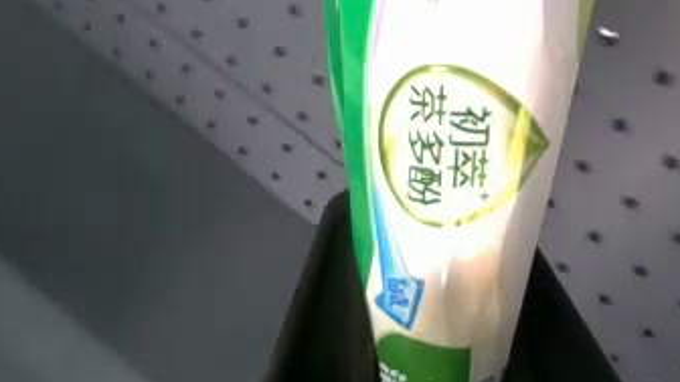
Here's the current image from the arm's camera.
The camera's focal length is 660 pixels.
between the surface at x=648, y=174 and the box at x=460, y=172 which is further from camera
The surface at x=648, y=174.
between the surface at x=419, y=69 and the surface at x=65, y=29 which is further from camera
The surface at x=65, y=29.
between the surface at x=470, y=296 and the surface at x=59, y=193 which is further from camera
The surface at x=59, y=193.
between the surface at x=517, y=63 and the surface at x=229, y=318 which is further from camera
The surface at x=229, y=318.
